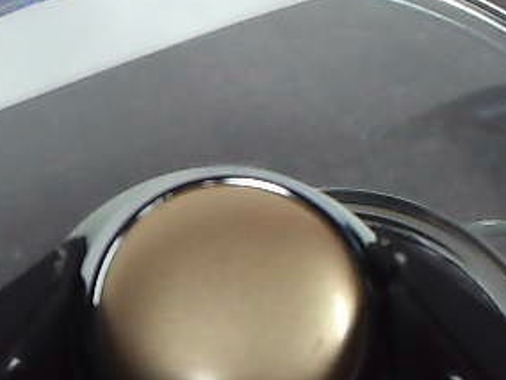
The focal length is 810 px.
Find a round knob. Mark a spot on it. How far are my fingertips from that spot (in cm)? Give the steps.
Where the fingertips would meet: pixel (228, 260), depth ≈ 13.3 cm
Round knob: pixel (234, 309), depth ≈ 10.8 cm
Forward = object depth - fingertip depth = 10.8 - 13.3 = -2.5 cm
Right of the fingertips ≈ 0.1 cm
Down from the fingertips ≈ 0.2 cm
Distance = sqrt(forward^2 + right^2 + down^2) = sqrt((-2.5)^2 + 0.1^2 + 0.2^2) = 2.5 cm
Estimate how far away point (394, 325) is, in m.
0.116
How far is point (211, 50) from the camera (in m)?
0.830
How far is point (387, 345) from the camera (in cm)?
12.1
